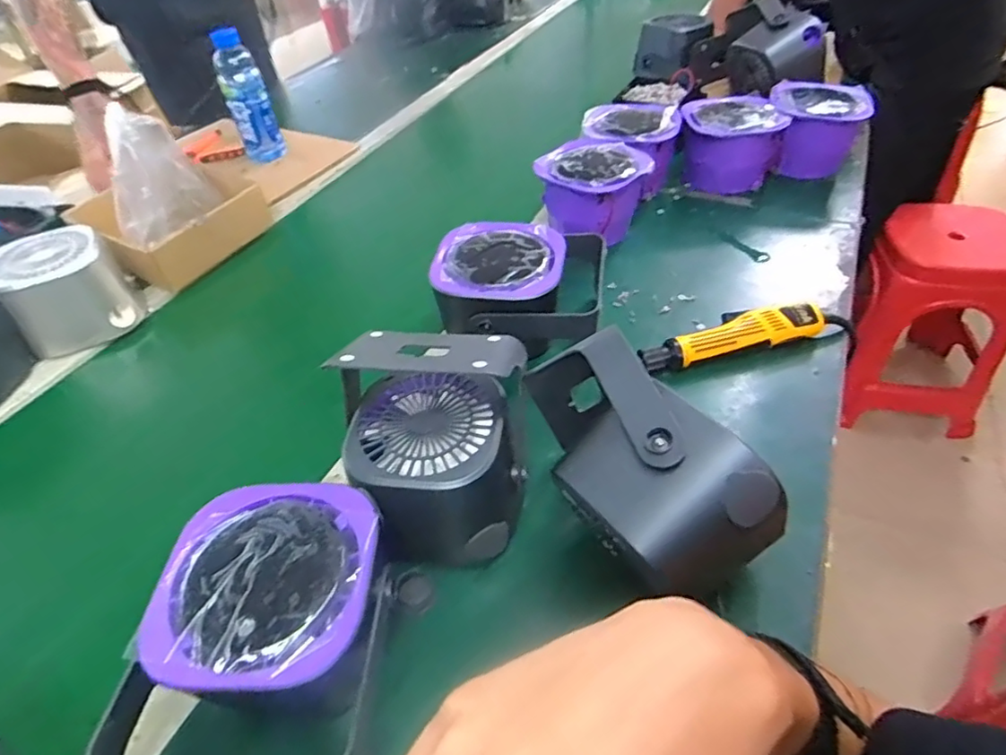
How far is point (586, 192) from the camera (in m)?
0.756
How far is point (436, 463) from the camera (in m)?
0.397
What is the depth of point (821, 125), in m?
0.833
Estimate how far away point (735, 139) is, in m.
0.840
